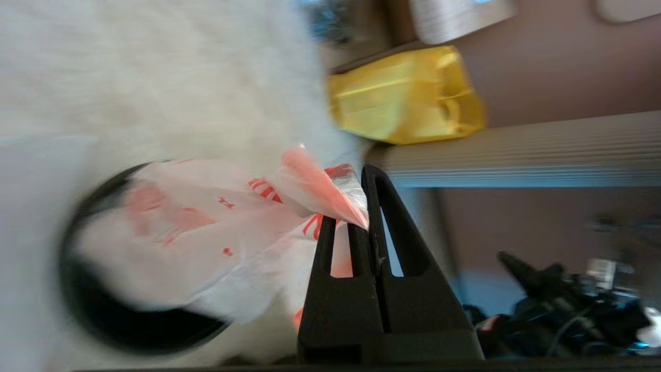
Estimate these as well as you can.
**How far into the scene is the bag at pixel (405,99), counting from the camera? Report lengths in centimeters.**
Close to 86.8 cm.

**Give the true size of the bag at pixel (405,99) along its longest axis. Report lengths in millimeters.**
close to 383 mm

